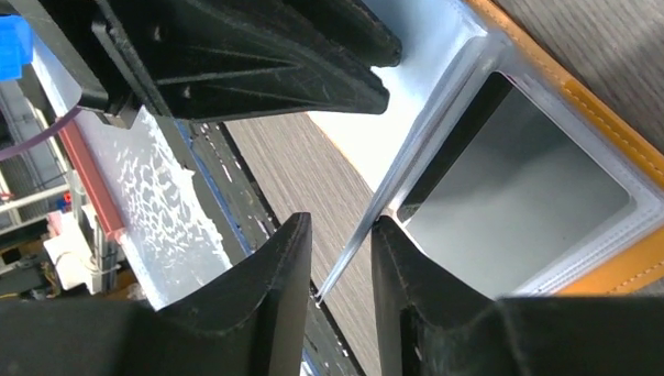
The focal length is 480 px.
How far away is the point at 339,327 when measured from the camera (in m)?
0.316

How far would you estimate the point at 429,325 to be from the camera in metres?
0.051

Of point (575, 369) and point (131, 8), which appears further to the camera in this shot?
point (131, 8)

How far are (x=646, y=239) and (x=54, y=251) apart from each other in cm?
107.0

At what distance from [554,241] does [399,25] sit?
95 mm

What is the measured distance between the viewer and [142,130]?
19.02 inches

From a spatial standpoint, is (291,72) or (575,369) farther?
(291,72)

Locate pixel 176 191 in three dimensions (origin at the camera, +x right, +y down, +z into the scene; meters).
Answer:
(-0.151, 0.003, 0.469)

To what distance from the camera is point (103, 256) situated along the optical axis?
35.49 inches

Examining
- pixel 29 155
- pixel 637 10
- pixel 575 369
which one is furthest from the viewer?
pixel 29 155

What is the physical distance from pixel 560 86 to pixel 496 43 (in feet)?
0.080

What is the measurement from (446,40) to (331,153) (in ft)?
0.334

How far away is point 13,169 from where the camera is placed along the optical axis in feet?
11.544

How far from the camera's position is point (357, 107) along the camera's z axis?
17.3 centimetres

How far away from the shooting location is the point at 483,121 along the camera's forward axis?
164 millimetres

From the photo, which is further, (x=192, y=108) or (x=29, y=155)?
(x=29, y=155)

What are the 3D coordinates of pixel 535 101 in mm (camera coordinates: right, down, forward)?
(64, -27, 145)

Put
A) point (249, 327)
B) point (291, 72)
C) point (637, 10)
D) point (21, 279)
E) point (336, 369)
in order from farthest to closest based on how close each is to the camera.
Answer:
point (21, 279) → point (336, 369) → point (291, 72) → point (637, 10) → point (249, 327)

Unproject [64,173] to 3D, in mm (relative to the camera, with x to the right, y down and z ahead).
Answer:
(-1993, -114, 3594)

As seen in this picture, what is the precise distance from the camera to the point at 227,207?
387mm

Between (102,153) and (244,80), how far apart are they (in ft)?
1.924

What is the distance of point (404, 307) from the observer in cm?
7.7

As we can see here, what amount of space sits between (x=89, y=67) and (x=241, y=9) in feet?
0.172
